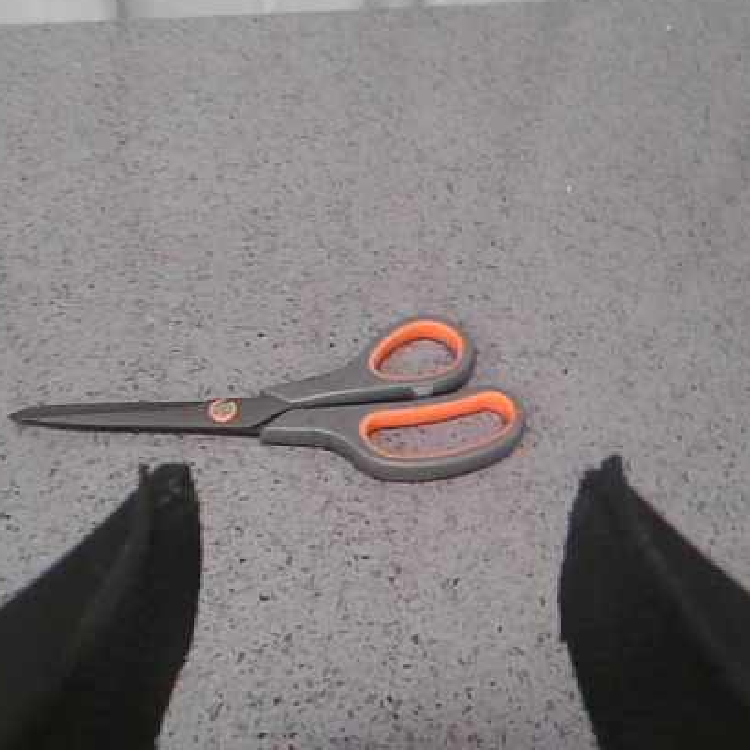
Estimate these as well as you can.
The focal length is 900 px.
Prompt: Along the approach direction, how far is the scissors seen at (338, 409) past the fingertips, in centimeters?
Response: 22.2

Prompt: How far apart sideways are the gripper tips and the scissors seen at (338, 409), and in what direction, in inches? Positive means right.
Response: -0.7

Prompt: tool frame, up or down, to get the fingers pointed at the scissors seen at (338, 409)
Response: down

